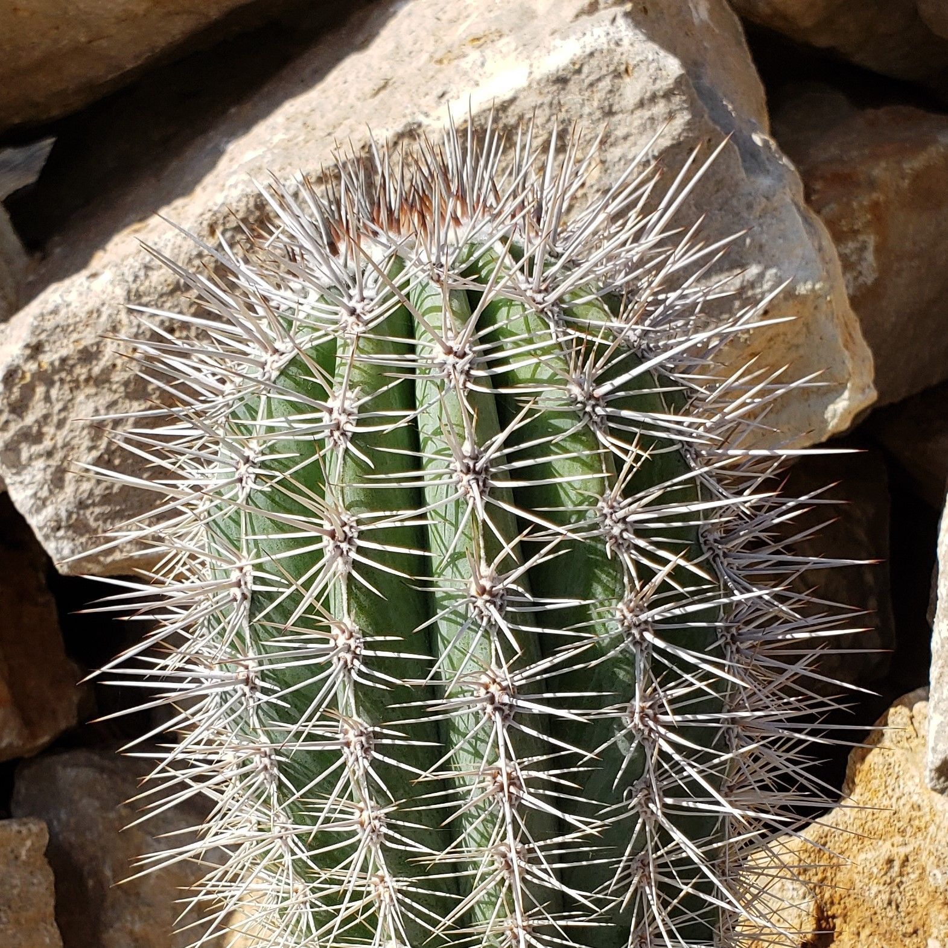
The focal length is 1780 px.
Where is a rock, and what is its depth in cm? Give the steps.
Position in the image: (848, 541)
Edges: (836, 441), (859, 685)
Span in pixels = √((859 − 836)² + (685 − 441)²) = 245 px
True span ≈ 9.0 cm
Depth = focal length × true span / span in pixels = 1780 × 9.0 / 245 = 65.4 cm
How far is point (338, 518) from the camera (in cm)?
41.9
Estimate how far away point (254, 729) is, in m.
0.435
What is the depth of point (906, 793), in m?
0.566
